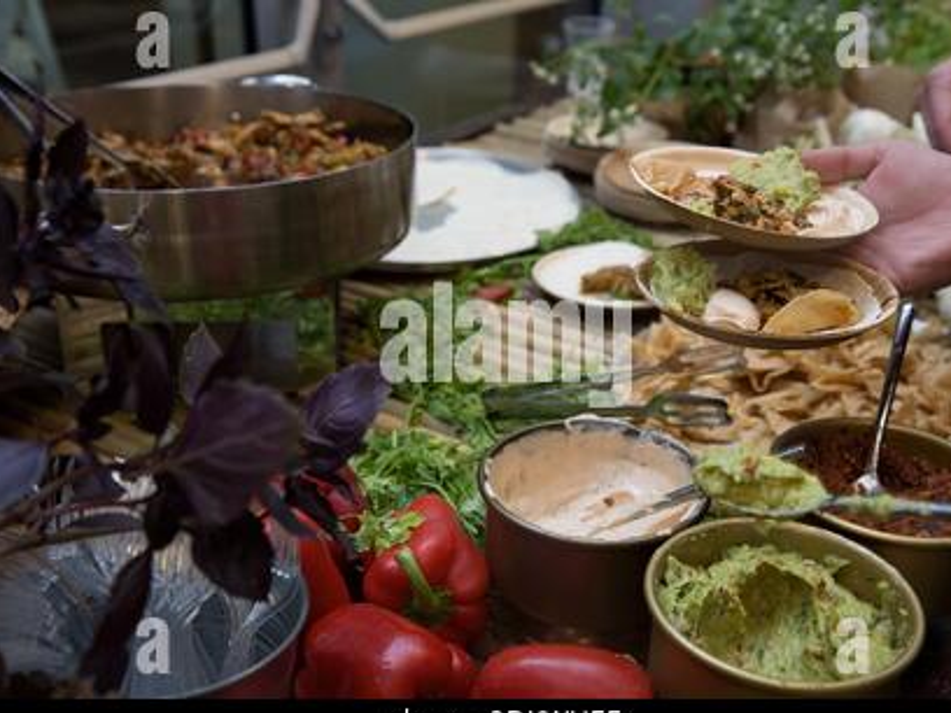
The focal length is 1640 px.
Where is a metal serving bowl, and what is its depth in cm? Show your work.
Location: (735, 681)
Opposite edges: (653, 620), (917, 602)
Size in pixels = sqrt((917 - 653)^2 + (620 - 602)^2) = 265 px
Physical size ≈ 13.8 cm
Depth = focal length * physical size / size in pixels = 1640 * 13.8 / 265 = 85.4 cm
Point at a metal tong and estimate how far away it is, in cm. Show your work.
Location: (581, 406)
Opposite edges: (485, 401), (728, 413)
Size in pixels = sqrt((728 - 485)^2 + (413 - 401)^2) = 243 px
Physical size ≈ 16.9 cm
Depth = focal length * physical size / size in pixels = 1640 * 16.9 / 243 = 114.1 cm
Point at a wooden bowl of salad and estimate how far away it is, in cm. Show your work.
Location: (765, 294)
Opposite edges: (637, 280), (893, 308)
Size in pixels = sqrt((893 - 637)^2 + (308 - 280)^2) = 258 px
Physical size ≈ 16.4 cm
Depth = focal length * physical size / size in pixels = 1640 * 16.4 / 258 = 104.2 cm
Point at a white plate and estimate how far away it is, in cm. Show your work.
Location: (478, 208)
Opposite edges: (383, 259), (572, 187)
Size in pixels = sqrt((572 - 383)^2 + (259 - 187)^2) = 202 px
Physical size ≈ 18.8 cm
Depth = focal length * physical size / size in pixels = 1640 * 18.8 / 202 = 152.6 cm
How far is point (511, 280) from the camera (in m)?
1.399
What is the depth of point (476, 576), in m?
0.941
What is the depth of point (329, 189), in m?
1.126
